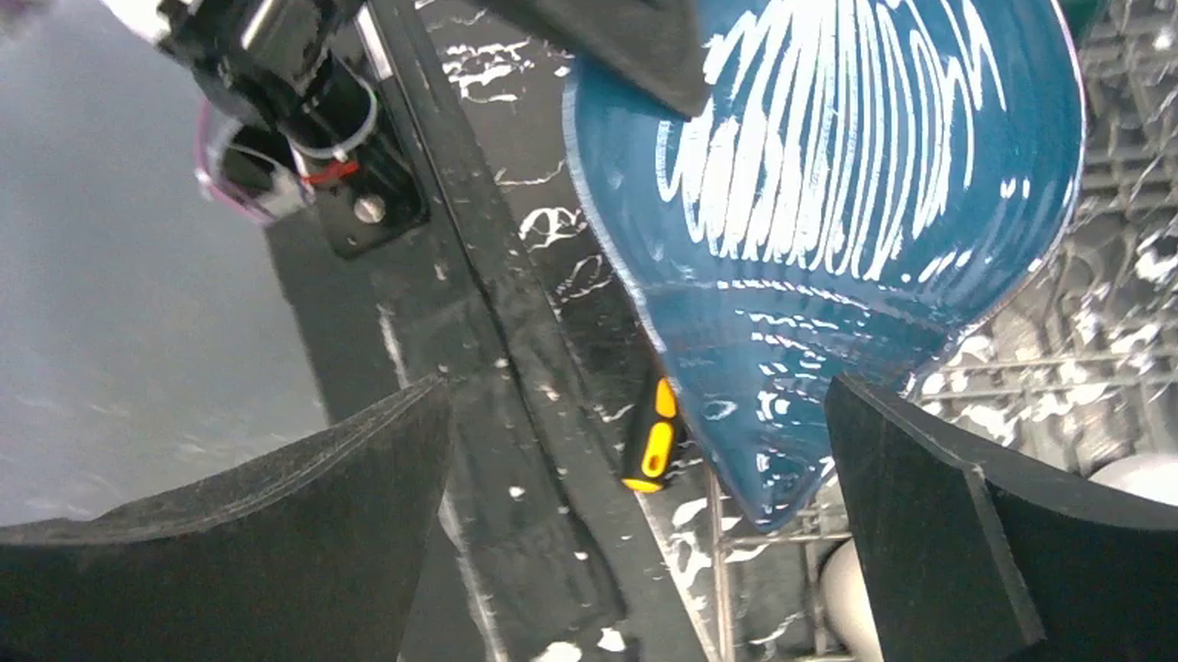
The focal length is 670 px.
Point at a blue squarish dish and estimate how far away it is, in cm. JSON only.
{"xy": [827, 221], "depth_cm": 21.0}
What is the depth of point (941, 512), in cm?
9.3
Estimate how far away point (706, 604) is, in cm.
35.2
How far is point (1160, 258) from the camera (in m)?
0.368
